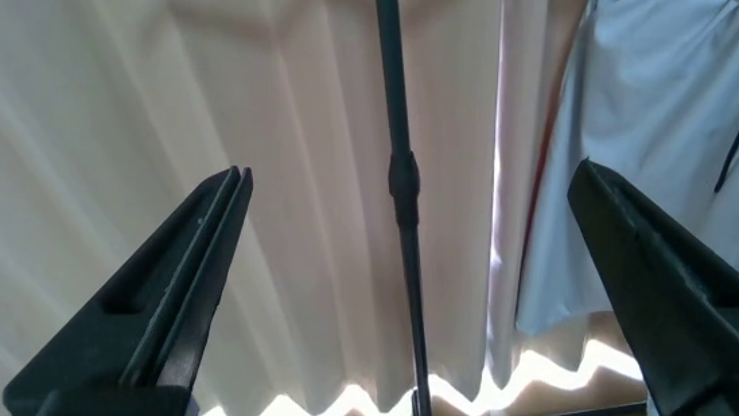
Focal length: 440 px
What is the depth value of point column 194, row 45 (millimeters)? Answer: 544
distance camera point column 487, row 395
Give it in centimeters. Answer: 111.5
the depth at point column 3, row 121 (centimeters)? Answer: 59.3
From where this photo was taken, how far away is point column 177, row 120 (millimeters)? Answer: 625
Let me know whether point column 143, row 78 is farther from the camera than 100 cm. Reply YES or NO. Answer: NO
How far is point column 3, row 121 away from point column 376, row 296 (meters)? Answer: 0.652
